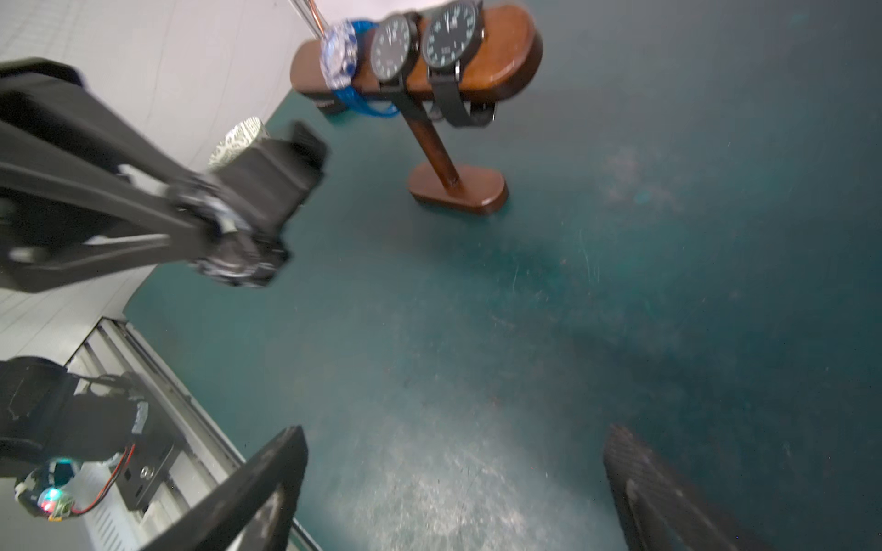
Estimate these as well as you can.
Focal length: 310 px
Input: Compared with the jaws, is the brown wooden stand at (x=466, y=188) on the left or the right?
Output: right
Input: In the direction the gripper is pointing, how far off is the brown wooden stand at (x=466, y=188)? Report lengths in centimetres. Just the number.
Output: 26
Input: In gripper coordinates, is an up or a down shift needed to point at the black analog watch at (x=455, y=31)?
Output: up
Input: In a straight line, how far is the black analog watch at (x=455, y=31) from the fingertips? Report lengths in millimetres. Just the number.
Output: 193
